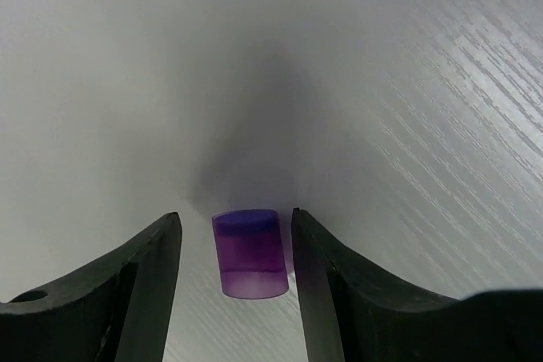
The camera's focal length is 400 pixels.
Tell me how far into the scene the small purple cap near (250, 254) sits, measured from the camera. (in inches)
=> 5.6
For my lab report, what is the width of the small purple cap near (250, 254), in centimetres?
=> 2.5
